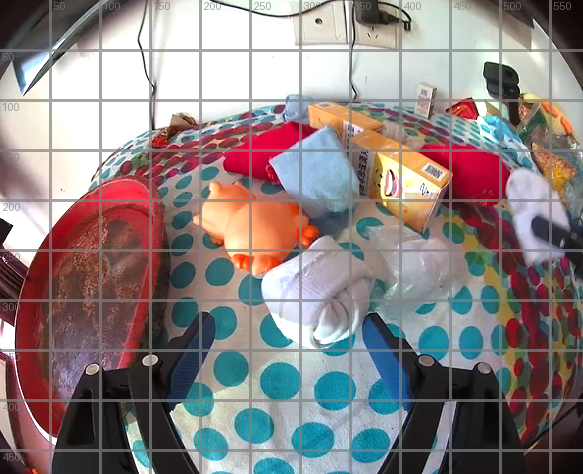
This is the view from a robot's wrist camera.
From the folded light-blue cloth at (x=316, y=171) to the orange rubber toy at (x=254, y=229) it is 5.5 centimeters.
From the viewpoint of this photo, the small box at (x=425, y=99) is 25.6 centimeters away.
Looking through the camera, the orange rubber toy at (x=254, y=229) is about 13.2 centimeters away.
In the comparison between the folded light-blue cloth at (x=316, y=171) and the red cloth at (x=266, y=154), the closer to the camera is the folded light-blue cloth.
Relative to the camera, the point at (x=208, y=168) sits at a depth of 24.9 centimeters.
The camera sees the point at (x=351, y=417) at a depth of 10.0 centimeters.
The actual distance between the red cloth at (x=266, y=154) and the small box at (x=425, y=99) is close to 30.8 centimeters.
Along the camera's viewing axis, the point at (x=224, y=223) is 14.5 centimeters out.
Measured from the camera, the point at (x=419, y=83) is 24.3 centimeters away.
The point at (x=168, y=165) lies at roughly 27.4 centimeters from the camera.
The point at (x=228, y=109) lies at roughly 33.5 centimeters from the camera.
